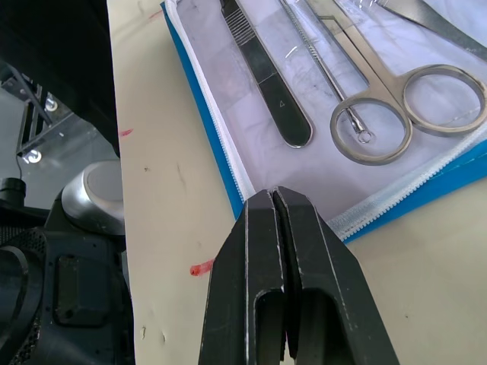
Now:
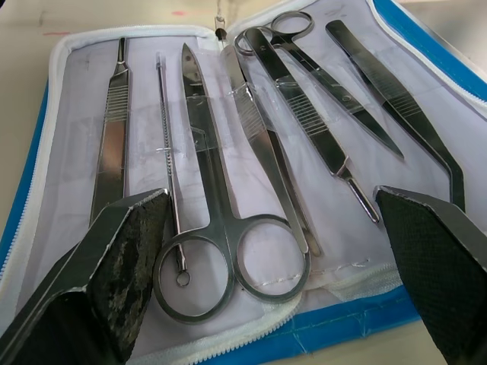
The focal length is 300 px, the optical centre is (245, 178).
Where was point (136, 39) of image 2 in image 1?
out of view
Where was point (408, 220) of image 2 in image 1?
out of view
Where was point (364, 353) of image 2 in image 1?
out of view
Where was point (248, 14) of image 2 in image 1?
out of view
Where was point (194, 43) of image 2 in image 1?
out of view
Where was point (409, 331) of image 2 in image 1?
out of view
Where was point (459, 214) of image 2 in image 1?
on the gripper
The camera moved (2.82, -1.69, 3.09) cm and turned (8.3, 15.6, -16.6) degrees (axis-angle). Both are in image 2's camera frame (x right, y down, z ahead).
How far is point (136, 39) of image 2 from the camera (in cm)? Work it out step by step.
Same point in image 1: out of view, so can't triangulate
Depth by eye: about 15.9 cm
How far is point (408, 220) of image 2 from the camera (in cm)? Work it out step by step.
Same point in image 1: out of view, so can't triangulate
Depth by eye: about 8.2 cm
